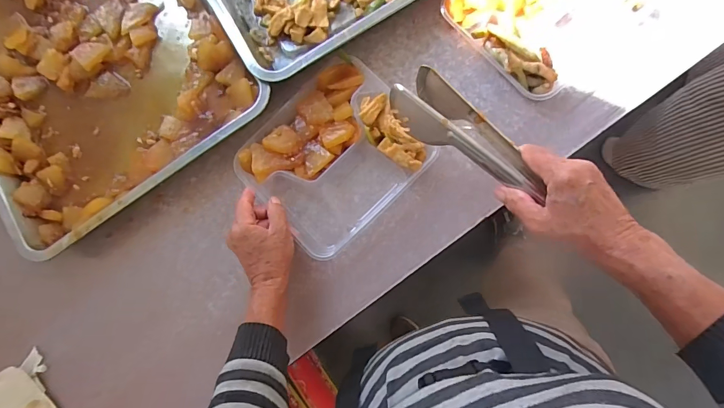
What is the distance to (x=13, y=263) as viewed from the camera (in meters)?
0.530

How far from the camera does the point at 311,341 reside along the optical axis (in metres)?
0.480

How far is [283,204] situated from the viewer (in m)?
0.503

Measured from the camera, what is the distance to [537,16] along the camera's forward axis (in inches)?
18.52

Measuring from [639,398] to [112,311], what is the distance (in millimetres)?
572

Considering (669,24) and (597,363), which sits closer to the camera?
(597,363)

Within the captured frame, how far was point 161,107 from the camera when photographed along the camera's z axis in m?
0.552

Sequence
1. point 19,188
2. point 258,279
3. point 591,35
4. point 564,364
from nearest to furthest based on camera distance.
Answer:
point 564,364
point 258,279
point 591,35
point 19,188

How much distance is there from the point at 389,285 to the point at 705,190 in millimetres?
1273

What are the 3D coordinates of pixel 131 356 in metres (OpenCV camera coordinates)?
(-0.303, 0.200, 0.508)

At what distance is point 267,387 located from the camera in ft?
1.188

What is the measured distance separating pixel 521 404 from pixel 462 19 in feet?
1.404

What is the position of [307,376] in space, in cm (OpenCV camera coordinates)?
(-15.7, 49.4, 110.7)

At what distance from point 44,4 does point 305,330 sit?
625 millimetres

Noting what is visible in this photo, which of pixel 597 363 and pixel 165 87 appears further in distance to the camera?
pixel 165 87

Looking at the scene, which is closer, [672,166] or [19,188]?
[19,188]

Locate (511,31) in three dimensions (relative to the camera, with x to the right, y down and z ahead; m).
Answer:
(0.180, -0.206, 0.463)

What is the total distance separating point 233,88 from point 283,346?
338mm

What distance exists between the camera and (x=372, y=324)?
1.229 metres

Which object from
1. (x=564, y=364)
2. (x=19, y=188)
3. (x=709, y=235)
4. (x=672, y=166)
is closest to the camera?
(x=564, y=364)

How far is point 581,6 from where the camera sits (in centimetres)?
47.6

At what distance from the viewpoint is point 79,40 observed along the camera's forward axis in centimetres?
56.3

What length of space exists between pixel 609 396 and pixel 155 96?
1.999 feet
